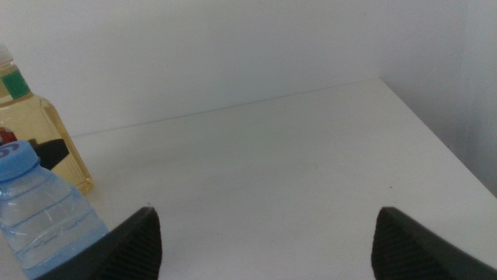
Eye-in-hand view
gripper to the bottle at (32, 124): go left or go right? Answer in a sentence. Measured against the claw, the bottle at (32, 124) lies left.
How much approach distance remains between the fingertips and the bottle at (32, 124)? Answer in a sentence. The approach-axis offset between the TCP and the bottle at (32, 124) is 28.7 centimeters.
